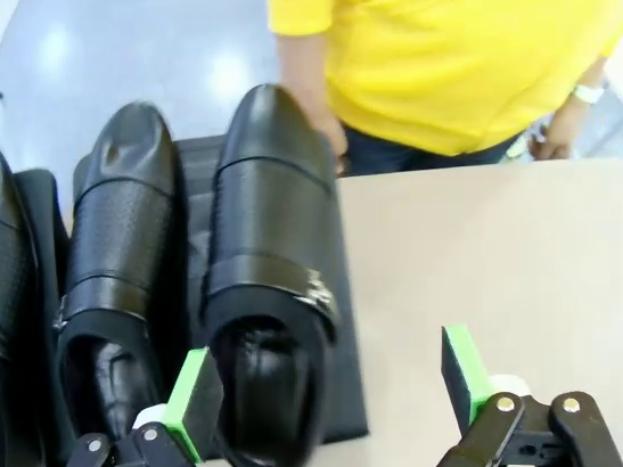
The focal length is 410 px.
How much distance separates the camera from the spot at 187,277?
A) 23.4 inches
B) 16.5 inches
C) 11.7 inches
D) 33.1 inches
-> C)
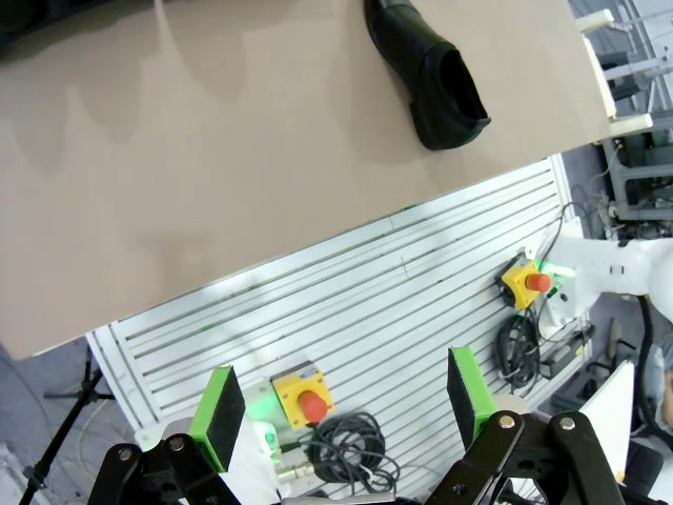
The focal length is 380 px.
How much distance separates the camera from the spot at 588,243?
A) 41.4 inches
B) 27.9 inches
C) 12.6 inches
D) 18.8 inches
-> B)
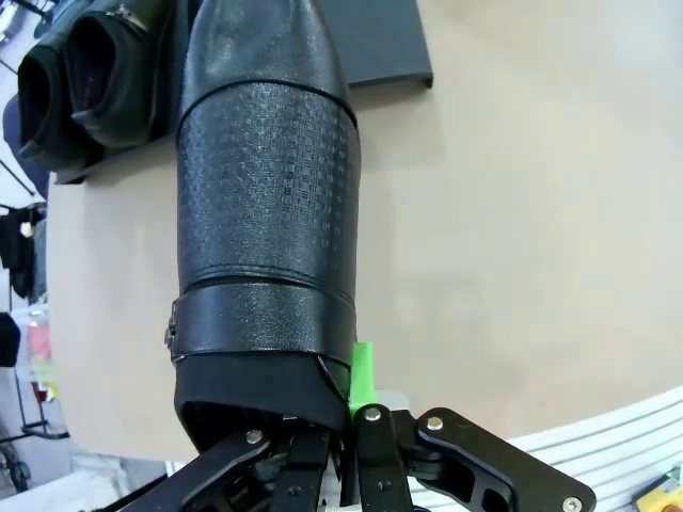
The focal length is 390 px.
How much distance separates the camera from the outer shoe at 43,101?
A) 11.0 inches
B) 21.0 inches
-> A)
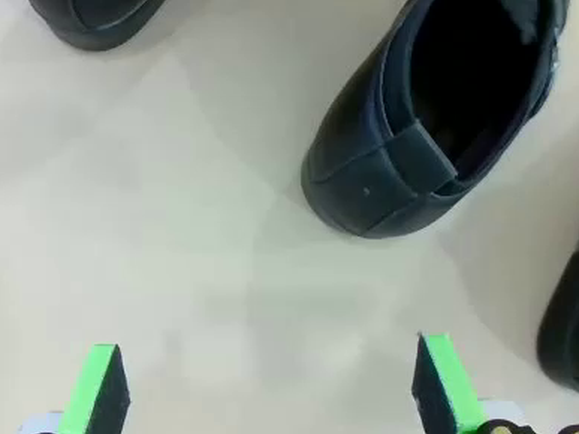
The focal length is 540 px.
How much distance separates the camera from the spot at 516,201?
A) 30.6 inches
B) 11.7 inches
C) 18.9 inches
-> B)
